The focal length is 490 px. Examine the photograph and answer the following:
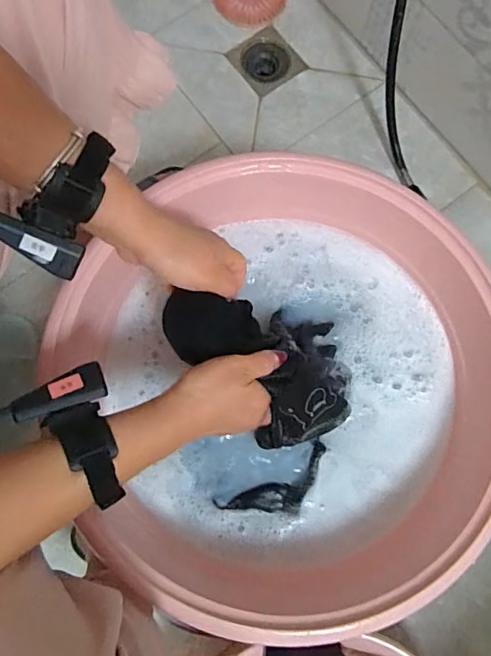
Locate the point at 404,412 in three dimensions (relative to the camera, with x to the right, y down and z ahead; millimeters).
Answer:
(182, 99, 567)

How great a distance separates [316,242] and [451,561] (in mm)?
369

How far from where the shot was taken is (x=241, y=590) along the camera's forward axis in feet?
1.51

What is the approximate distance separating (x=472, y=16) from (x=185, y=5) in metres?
0.49

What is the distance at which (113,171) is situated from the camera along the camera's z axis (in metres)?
0.37

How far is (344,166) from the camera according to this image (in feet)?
1.75

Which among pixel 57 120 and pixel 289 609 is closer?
pixel 57 120

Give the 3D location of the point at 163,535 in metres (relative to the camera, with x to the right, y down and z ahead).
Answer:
(-0.085, 0.215, 0.496)

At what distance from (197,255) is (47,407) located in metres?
0.17

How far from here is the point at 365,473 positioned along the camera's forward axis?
557 millimetres

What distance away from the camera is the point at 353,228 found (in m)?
0.59

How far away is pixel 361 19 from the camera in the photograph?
0.85 m

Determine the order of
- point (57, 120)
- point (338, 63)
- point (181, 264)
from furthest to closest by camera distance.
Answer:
point (338, 63) → point (181, 264) → point (57, 120)

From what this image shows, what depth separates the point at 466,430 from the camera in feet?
2.06

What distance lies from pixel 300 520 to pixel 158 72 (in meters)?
0.49

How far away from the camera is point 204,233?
428 millimetres

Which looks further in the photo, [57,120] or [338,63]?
[338,63]

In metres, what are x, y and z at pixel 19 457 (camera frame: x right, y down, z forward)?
(-0.156, 0.090, 0.334)

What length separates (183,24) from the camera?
886 millimetres

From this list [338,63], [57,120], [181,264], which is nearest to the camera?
[57,120]

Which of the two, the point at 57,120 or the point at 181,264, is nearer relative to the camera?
the point at 57,120

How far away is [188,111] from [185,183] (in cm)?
38.6

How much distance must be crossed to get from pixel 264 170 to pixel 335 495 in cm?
36.4
